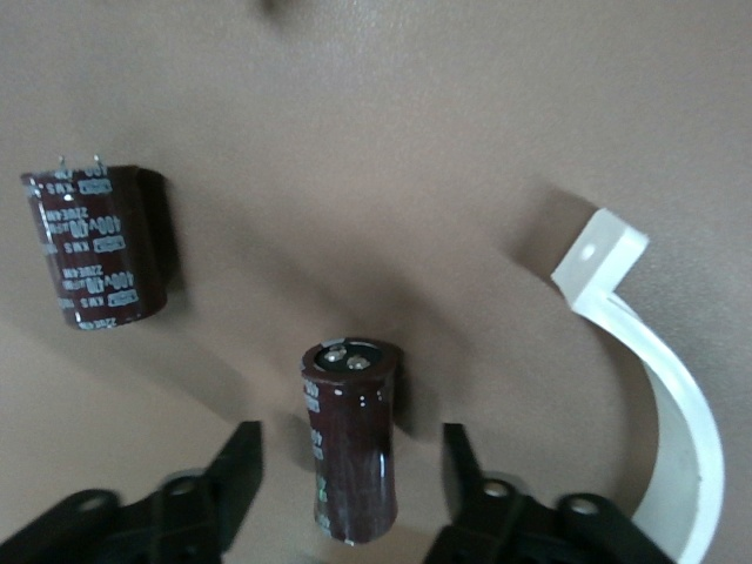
Question: If a hook dragged the white curved bracket horizontally until it lined up with the picture's centre, would it move left or right?
A) left B) right
Answer: A)

Question: If a crop mistakenly cut the white curved bracket out of the photo, which half was removed, left or right?
A) right B) left
Answer: A)

